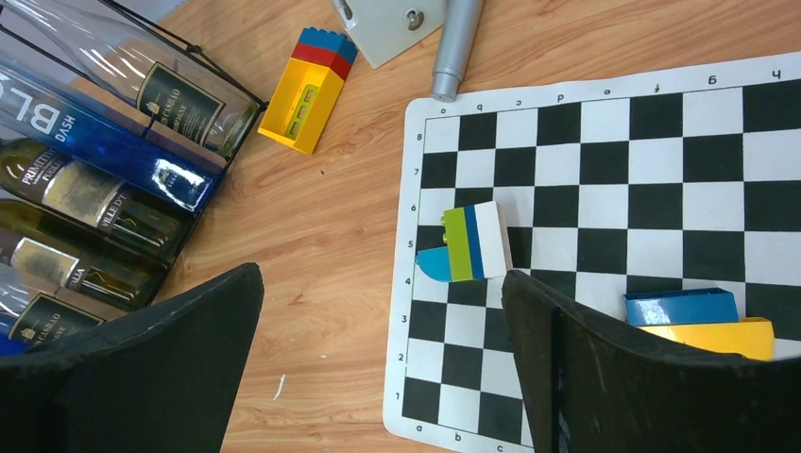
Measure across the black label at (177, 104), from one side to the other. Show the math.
Actual span ≈ 5.7 cm
Edge pixels: (166, 125), (190, 82)
Apparent span = √((190 − 166)² + (125 − 82)²) = 49 px
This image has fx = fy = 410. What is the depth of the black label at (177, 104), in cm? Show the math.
Distance = focal length × actual span ÷ apparent span = 410 × 5.7 ÷ 49 = 47.7 cm
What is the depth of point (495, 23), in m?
0.400
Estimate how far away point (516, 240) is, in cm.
36.2
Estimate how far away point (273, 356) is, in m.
0.467
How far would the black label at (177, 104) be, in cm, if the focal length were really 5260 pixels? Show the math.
Distance = focal length × actual span ÷ apparent span = 5260 × 5.7 ÷ 49 = 611.9 cm
